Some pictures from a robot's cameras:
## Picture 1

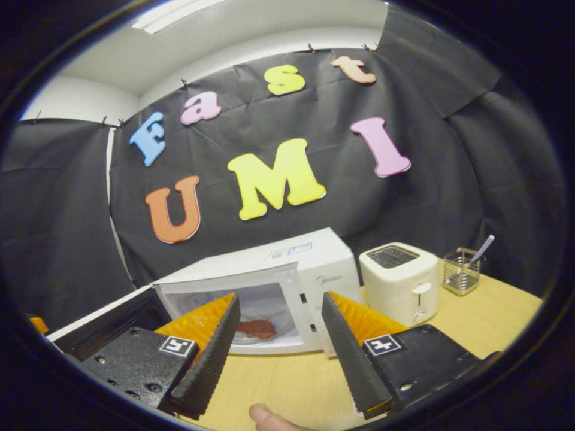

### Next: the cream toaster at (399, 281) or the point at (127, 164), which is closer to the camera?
the cream toaster at (399, 281)

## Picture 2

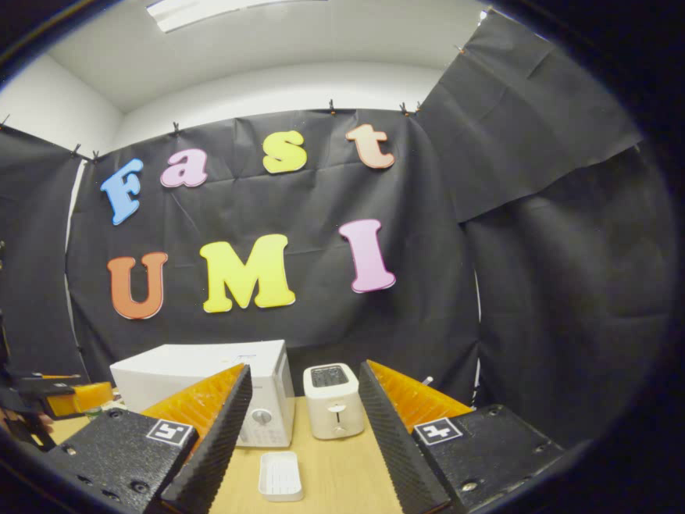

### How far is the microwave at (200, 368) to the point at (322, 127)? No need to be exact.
about 1192 millimeters

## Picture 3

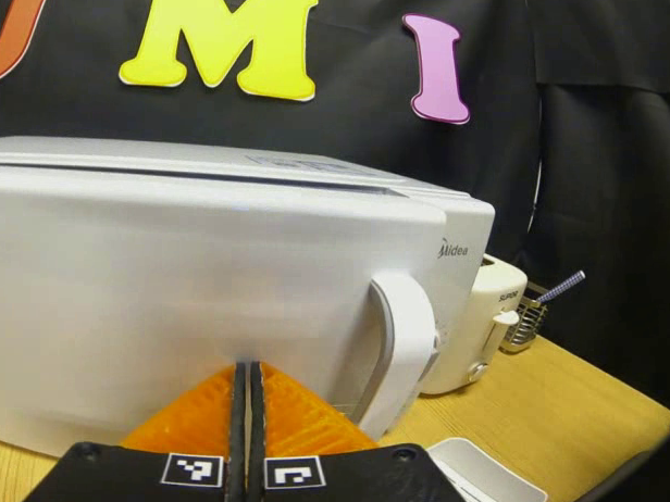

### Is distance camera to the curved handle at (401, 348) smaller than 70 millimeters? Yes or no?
no

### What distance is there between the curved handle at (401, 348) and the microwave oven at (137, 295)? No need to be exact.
about 99 millimeters

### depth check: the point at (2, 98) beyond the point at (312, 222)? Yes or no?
yes

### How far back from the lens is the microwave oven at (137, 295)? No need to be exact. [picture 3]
about 107 millimeters

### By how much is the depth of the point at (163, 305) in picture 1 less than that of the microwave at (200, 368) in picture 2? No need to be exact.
112 millimeters

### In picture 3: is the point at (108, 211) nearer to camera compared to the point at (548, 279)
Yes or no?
yes

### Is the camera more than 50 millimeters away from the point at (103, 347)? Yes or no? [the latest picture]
yes

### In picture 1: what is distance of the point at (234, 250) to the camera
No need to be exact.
about 738 millimeters

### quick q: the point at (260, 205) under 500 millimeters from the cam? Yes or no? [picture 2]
no

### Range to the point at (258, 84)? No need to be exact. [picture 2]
about 1325 millimeters

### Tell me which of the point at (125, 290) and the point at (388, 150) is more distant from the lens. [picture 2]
the point at (388, 150)

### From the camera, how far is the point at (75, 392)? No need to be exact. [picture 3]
about 111 millimeters

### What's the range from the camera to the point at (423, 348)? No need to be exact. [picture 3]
about 132 millimeters

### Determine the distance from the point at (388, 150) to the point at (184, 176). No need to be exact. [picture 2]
about 944 millimeters

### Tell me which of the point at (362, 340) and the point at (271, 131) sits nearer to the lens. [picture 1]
the point at (362, 340)

